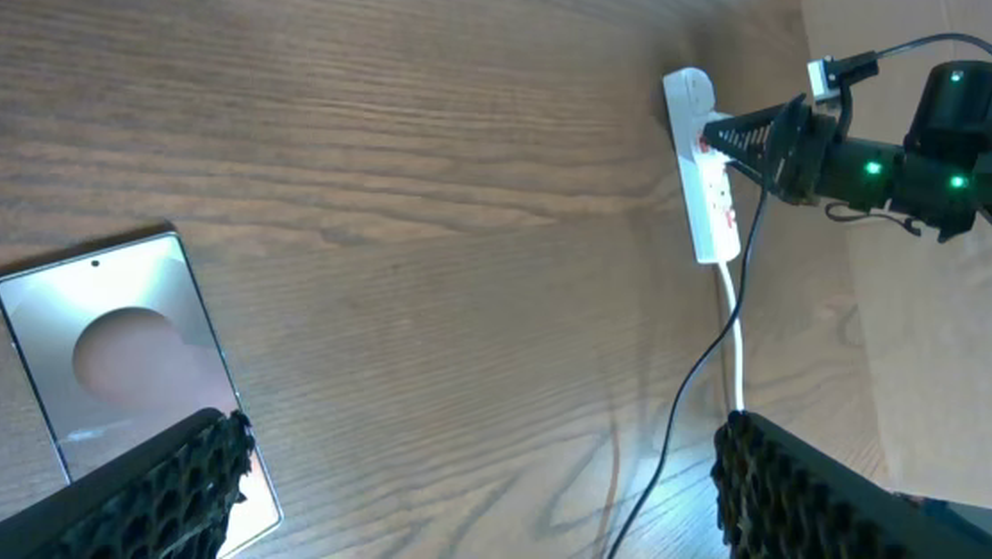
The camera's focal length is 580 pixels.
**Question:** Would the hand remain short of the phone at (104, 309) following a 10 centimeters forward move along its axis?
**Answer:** yep

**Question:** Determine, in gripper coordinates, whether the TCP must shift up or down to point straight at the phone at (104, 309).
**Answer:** down

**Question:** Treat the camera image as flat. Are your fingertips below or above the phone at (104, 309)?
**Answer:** below

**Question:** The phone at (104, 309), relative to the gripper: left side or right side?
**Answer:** left

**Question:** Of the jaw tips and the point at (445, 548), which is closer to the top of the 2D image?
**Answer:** the jaw tips

